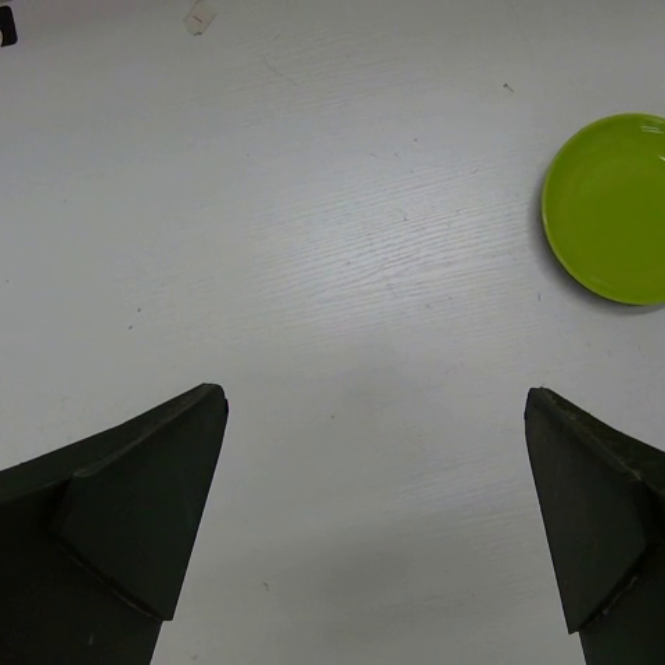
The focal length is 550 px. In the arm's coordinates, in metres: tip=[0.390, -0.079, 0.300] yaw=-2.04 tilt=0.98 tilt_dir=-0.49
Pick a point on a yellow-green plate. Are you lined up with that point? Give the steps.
Yellow-green plate: pixel (636, 208)
Going straight down, the gripper lands at: (378, 393)
Error right in the image ~ 0.208 m
Error up in the image ~ 0.149 m
Image right, in the arm's axes = (cos(yaw), sin(yaw)) = (cos(-2.04), sin(-2.04)) = (-0.452, -0.892)
Image up, in the arm's axes = (-sin(yaw), cos(yaw)) = (0.892, -0.452)
Move = error right * image right + error up * image up = 0.208 * (-0.452, -0.892) + 0.149 * (0.892, -0.452) = (0.039, -0.253) m
New position = tip + move = (0.390, -0.079) + (0.039, -0.253) = (0.429, -0.332) m
Length of the move = sqrt(0.039**2 + (-0.253)**2) = 0.256 m
Lined up (within 0.02 m)? 0.256 >= 0.02, so no
